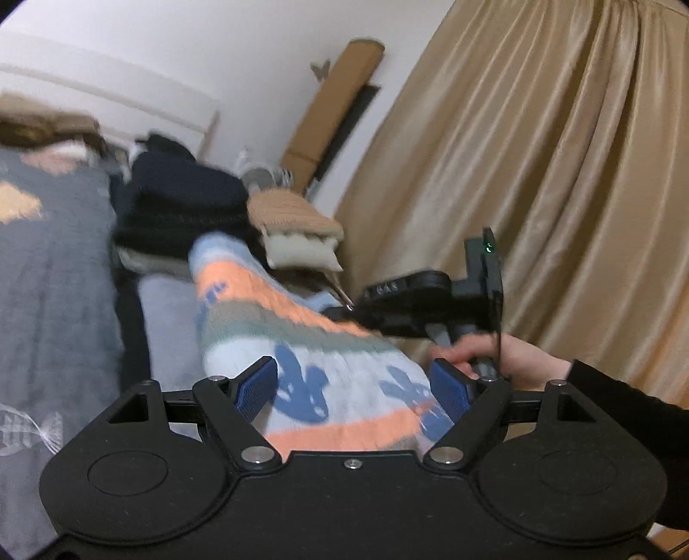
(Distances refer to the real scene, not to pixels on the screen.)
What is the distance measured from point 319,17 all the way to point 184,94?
37.11 inches

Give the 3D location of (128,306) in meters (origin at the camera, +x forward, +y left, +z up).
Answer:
(0.257, 0.218, -0.021)

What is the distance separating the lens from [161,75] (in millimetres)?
1121

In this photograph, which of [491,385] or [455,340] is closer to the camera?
[491,385]

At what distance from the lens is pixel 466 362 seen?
0.276m

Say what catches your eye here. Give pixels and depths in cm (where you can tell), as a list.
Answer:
- white pillow (302,252): 126.6 cm
- black sleeve (625,414)
- fuzzy cloth (302,340)
- tan curtain (538,172): 86.6 cm
- tan blanket (297,216): 131.7 cm

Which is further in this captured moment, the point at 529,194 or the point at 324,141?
the point at 324,141

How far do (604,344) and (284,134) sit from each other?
6.059 ft

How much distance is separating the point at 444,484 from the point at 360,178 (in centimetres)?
150.4

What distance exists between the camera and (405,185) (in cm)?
121.6

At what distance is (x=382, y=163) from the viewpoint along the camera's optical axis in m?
1.347

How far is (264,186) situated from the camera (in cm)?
154.3

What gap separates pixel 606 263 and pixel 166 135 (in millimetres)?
1892

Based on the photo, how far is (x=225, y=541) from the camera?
1.45 inches

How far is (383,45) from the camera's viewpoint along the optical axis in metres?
1.439

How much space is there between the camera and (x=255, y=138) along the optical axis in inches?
64.16

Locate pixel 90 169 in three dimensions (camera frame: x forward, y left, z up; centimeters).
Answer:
(89.2, 103.4, 45.4)

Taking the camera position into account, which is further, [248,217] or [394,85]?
[394,85]
